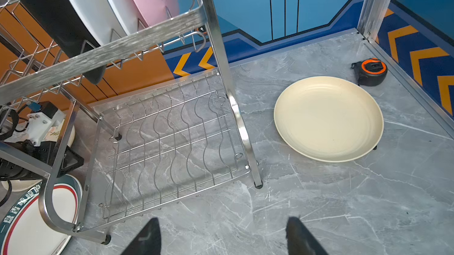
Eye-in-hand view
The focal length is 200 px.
If you use the cream plate seen at <328, 114> as a reference, is the dish rack seen at <170, 135> on the left or the right in the photo?
a. right
b. left
=> b
Determine whether a 900 mm forward translation of the gripper moves the fingertips beyond the point level with the dish rack seen at <170, 135>.
a. No
b. Yes
=> b
Is 200 mm forward too far, in the sense that the gripper's fingertips would go past the cream plate seen at <328, 114>?
a. No
b. Yes
=> a
